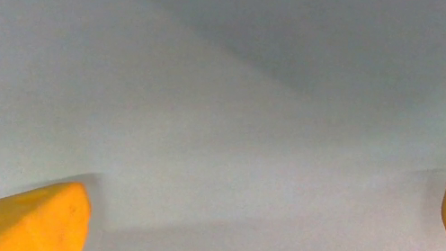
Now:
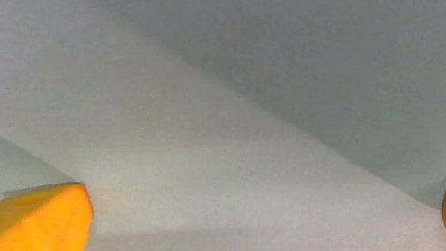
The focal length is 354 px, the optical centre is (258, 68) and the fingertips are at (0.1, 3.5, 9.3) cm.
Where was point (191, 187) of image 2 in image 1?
[191, 180]
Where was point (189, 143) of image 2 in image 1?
[191, 135]
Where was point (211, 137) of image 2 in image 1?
[212, 128]
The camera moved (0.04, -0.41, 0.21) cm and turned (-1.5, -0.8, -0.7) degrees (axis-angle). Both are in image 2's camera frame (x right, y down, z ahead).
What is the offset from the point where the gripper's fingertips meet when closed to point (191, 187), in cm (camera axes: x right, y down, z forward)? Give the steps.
In image 1: (191, 180)
Lens distortion: small
With the camera's turn undone = (191, 180) rotated by (1.5, 0.8, 0.7) degrees = (195, 169)
Shift in y = 169 - 187 = -18 px
Pixels from centre = 169 - 68 = 101 px
Depth = (focal length * move down - pixels from centre * move ahead) / shift = (354 * (-0.41) - 101 * 0.21) / (-18) = (-145.14 - 21.21) / (-18) = -166.35 / (-18) = 9.2 cm
Right of the camera = (x - centre x) * depth / focal length = (191 - 258) * 9.2 / 354 = -1.7 cm
Down from the camera = (y - centre y) * depth / focal length = (187 - 68) * 9.2 / 354 = 3.1 cm
Offset = (right, down, depth) - fingertips = (-1.7, 3.1, 9.2) - (0.1, 3.5, 9.3) = (-1.8, -0.4, -0.1) cm
Between the fingers? yes
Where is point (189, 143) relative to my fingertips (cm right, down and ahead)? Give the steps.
In image 1: (191, 135)
Lens distortion: small
With the camera's turn undone = (191, 135) rotated by (1.5, 0.8, 0.7) degrees = (196, 125)
Shift in y = 125 - 143 = -18 px
Pixels from centre = 125 - 68 = 57 px
Depth = (focal length * move down - pixels from centre * move ahead) / shift = (354 * (-0.41) - 57 * 0.21) / (-18) = (-145.14 - 11.97) / (-18) = -157.11 / (-18) = 8.7 cm
Right of the camera = (x - centre x) * depth / focal length = (189 - 258) * 8.7 / 354 = -1.7 cm
Down from the camera = (y - centre y) * depth / focal length = (143 - 68) * 8.7 / 354 = 1.8 cm
Offset = (right, down, depth) - fingertips = (-1.7, 1.8, 8.7) - (0.1, 3.5, 9.3) = (-1.8, -1.7, -0.6) cm
Between the fingers? maybe
